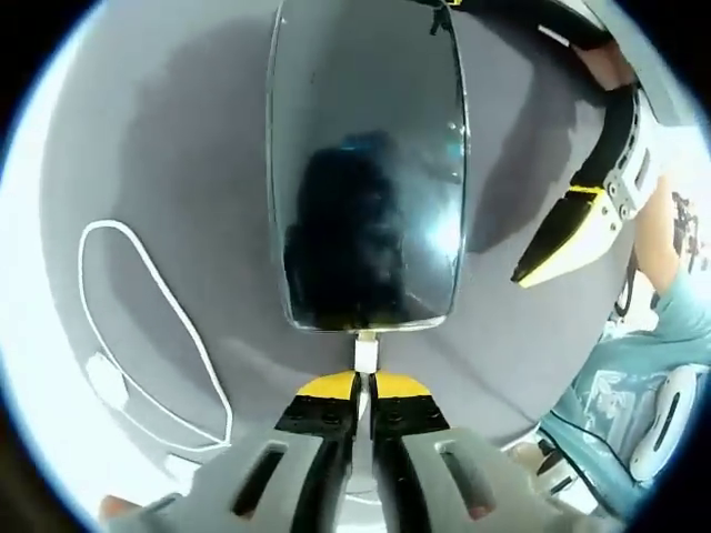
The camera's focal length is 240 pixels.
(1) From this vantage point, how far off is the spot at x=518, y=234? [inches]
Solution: 3.9 in.
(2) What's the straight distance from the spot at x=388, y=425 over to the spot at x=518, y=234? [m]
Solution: 0.106 m.
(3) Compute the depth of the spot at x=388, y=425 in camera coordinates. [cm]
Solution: 6.1 cm.
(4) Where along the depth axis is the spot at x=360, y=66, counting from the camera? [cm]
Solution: 6.7 cm.
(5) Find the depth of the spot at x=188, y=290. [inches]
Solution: 3.9 in.
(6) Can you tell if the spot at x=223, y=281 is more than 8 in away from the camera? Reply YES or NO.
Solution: NO.
